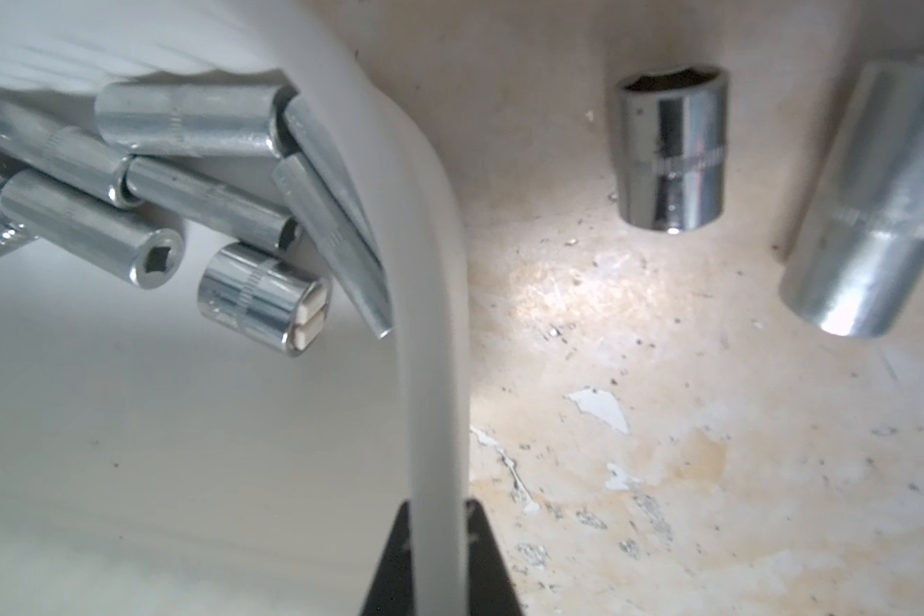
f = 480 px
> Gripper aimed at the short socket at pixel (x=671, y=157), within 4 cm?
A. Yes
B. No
B
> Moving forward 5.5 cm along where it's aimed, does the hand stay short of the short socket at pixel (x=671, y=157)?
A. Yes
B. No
B
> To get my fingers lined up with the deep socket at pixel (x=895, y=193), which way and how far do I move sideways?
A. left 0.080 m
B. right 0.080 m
B
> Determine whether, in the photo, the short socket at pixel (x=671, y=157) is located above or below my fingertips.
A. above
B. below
A
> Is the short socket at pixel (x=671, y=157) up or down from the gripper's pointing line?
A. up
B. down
A
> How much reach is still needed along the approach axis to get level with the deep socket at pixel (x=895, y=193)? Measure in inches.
0.6 in
